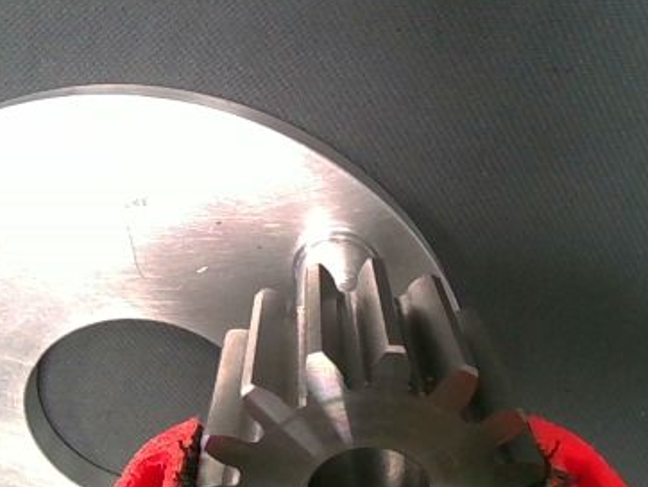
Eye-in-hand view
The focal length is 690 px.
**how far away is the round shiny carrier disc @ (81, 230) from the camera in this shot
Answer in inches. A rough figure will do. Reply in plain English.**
Maybe 5 inches.

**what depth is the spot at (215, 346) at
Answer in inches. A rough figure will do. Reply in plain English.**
6 inches from the camera.

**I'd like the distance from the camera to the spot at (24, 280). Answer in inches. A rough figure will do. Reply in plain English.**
The spot at (24, 280) sits about 5 inches away.

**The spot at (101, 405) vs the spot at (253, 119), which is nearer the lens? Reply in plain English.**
It's the spot at (253, 119).

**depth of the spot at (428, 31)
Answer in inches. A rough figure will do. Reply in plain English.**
5 inches from the camera.

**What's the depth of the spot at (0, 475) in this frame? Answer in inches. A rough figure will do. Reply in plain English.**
I'd estimate 6 inches.

